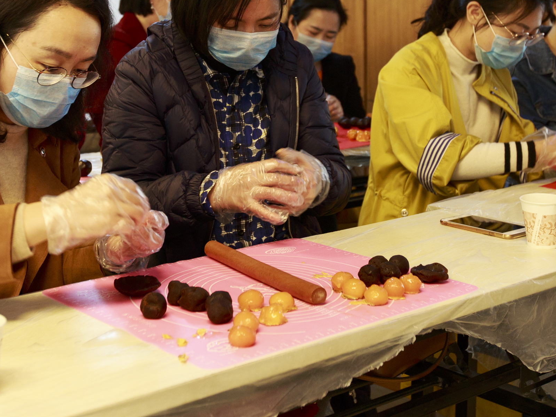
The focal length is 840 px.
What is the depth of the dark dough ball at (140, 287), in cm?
137.6
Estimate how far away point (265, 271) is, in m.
1.413
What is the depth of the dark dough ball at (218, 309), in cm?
123.7
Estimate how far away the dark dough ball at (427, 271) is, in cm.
142.7
